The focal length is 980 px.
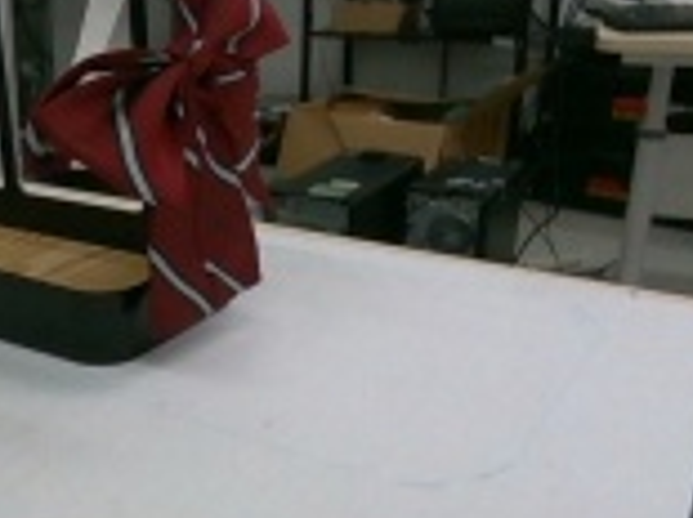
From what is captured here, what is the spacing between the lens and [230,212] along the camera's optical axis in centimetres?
37.8

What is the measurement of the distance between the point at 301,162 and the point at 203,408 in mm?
2546

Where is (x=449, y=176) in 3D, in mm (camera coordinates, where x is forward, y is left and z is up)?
(1937, -182, 154)

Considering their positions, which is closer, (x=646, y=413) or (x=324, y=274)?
(x=646, y=413)

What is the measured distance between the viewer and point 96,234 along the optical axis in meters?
0.461

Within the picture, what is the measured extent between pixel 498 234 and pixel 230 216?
156.8cm

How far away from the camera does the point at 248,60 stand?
1.242 feet

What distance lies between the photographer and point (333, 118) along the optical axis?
2792mm

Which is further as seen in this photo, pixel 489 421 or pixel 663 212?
pixel 663 212

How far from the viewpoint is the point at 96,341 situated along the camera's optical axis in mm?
353

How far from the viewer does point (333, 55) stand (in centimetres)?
349.9

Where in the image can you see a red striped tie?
(181, 127)

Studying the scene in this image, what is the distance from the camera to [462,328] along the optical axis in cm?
40.9

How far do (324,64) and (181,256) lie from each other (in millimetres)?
3237

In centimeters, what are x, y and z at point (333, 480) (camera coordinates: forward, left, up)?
(29.2, 0.4, -6.6)

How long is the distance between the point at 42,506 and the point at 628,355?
22.9 cm

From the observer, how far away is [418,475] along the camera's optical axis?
0.298m

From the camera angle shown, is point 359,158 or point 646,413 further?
point 359,158
